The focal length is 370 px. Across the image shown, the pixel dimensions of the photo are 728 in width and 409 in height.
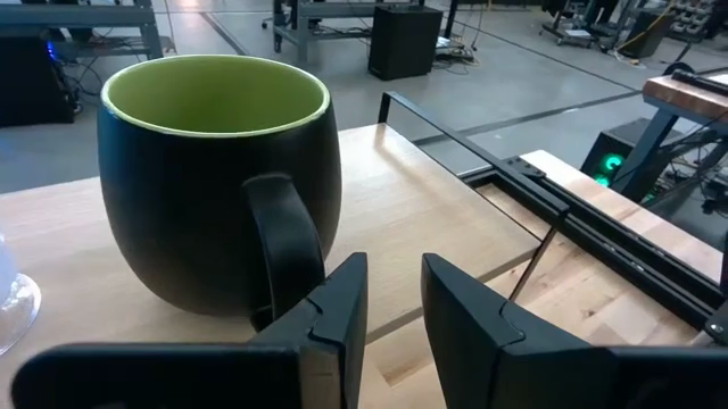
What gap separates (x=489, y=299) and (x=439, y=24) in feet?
10.682

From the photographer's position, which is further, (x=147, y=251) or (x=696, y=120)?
(x=696, y=120)

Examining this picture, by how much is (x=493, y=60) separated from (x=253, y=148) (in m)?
4.092

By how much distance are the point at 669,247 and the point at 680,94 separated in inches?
44.60

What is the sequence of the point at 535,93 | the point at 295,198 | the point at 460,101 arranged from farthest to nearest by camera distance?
1. the point at 535,93
2. the point at 460,101
3. the point at 295,198

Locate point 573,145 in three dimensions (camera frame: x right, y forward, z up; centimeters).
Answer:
(137.7, 243.0, 41.0)

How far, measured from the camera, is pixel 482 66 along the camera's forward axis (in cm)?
354.5

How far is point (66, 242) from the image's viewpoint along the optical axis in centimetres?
21.1

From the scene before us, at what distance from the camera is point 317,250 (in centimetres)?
12.0

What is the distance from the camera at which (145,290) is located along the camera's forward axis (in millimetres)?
196

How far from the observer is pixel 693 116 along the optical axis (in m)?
1.291

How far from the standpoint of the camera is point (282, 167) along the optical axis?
0.133m

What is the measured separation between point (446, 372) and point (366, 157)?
0.836 feet

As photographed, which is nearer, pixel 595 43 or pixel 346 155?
pixel 346 155

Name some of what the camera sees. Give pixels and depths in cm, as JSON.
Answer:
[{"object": "dark mug", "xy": [217, 170], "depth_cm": 12.6}]

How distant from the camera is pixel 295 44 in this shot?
10.447 ft

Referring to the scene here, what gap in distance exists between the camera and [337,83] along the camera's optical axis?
9.526ft

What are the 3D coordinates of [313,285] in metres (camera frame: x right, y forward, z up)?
(-0.017, 0.118, -0.025)
